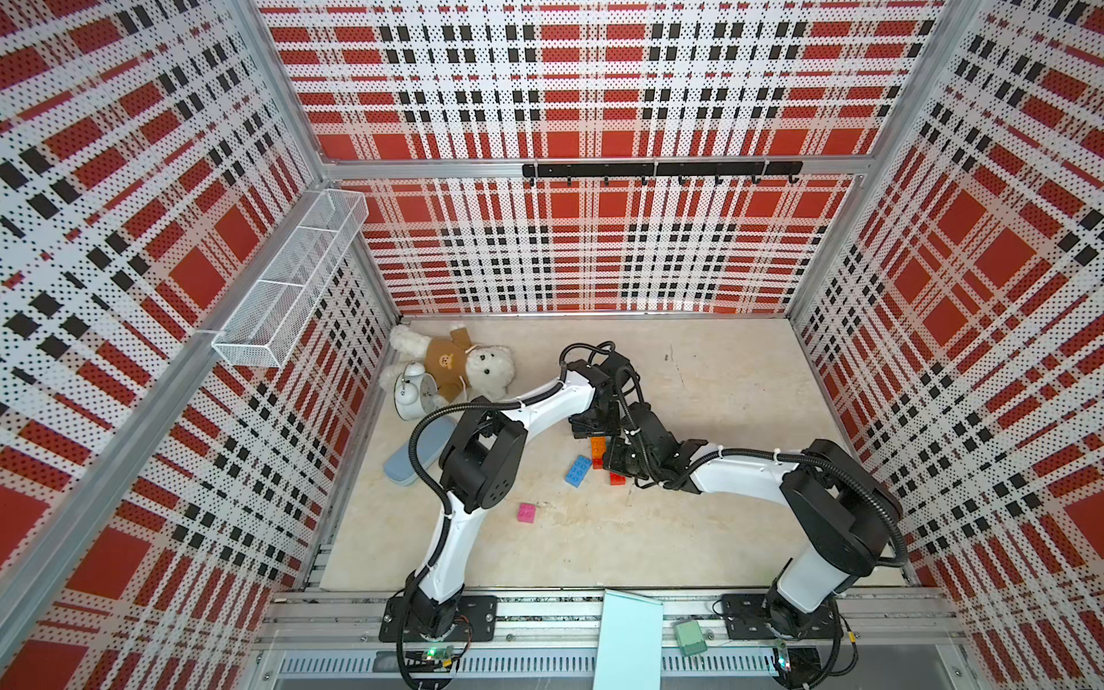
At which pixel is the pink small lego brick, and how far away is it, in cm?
(526, 511), 86.2 cm
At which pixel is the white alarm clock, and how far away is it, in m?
(415, 395), 0.928 m
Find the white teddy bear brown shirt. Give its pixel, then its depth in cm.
(461, 370), 102.9 cm
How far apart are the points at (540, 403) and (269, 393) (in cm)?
53.9
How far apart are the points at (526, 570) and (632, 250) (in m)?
0.80
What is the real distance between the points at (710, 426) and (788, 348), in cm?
37.2
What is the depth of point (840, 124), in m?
0.86
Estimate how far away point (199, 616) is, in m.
0.63
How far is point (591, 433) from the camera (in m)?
0.86
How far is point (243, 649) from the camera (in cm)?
70.9
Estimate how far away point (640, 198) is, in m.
1.00
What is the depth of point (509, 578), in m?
0.80
